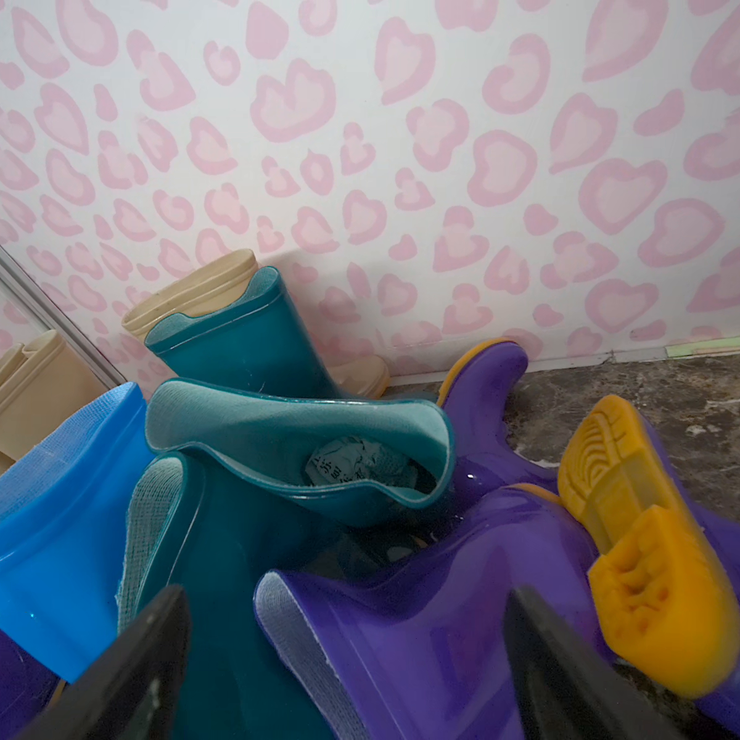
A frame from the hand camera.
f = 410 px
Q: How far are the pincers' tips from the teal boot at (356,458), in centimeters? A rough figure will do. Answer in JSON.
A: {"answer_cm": 25}
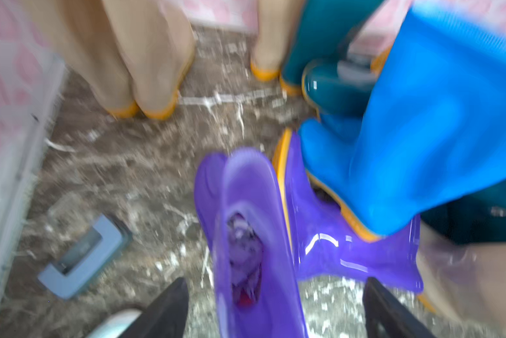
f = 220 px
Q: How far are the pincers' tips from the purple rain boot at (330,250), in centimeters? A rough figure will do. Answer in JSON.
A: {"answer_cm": 28}
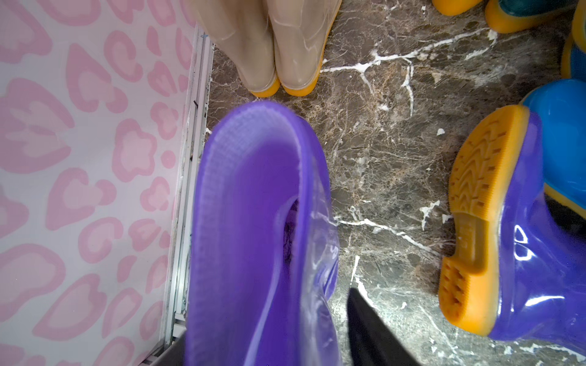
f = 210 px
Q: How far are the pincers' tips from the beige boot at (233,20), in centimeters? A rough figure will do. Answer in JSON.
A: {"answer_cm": 21}
